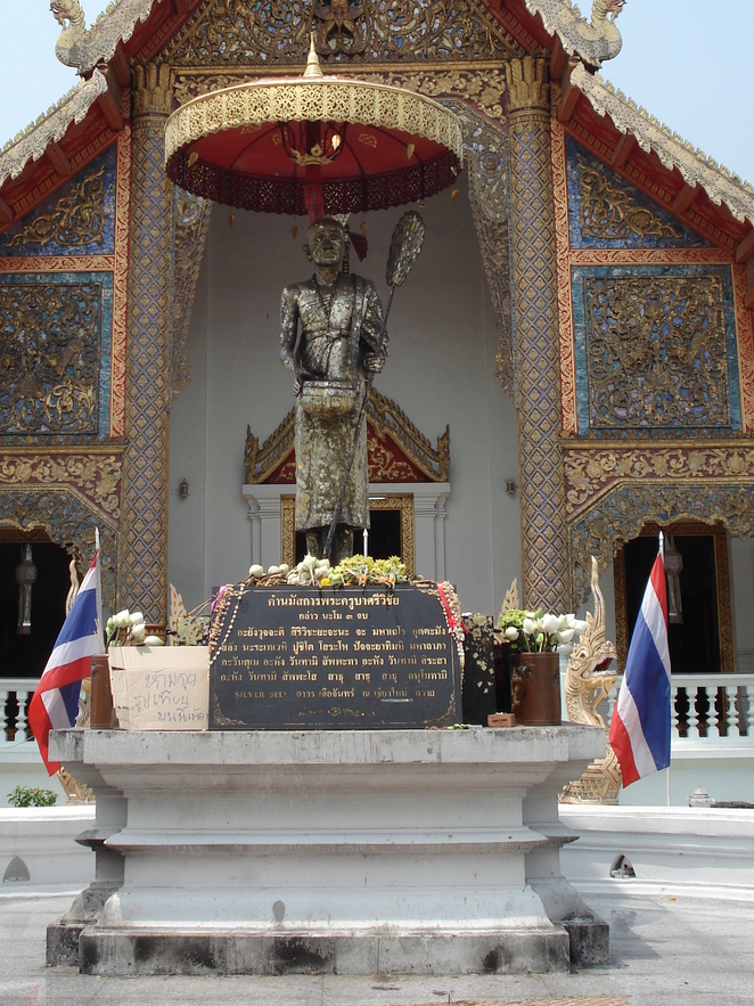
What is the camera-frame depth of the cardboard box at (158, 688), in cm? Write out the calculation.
Opposite edges: (110, 688), (209, 688)
Physical size parallel to the image plane: about 32.8 cm
Apparent size = 209 - 110 = 99 px
Focal length: about 1470 px
Distance from the camera = focal length * physical size / apparent size = 1470 * 32.8 / 99 = 487.0 cm
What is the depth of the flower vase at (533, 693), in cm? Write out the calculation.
Opposite edges: (536, 652), (538, 726)
Physical size parallel to the image plane: about 24.6 cm
Apparent size = sqrt((538 - 536)^2 + (726 - 652)^2) = 74 px
Distance from the camera = focal length * physical size / apparent size = 1470 * 24.6 / 74 = 488.7 cm
